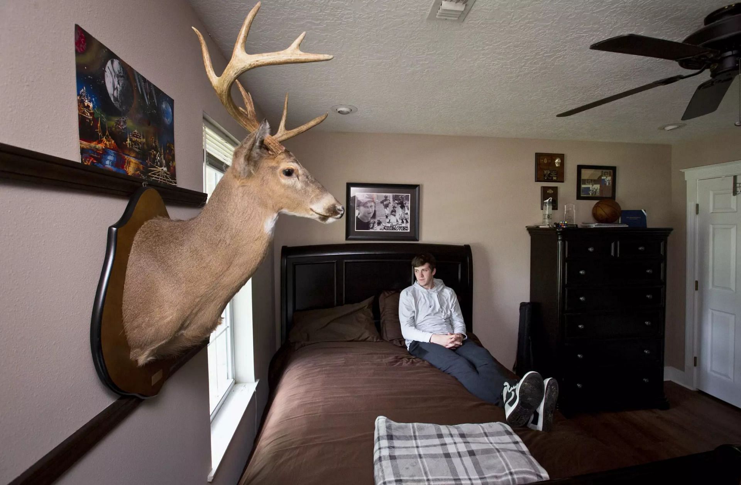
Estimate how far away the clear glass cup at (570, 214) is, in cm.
344.3
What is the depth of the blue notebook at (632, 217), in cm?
338.1
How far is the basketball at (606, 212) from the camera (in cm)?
321.7
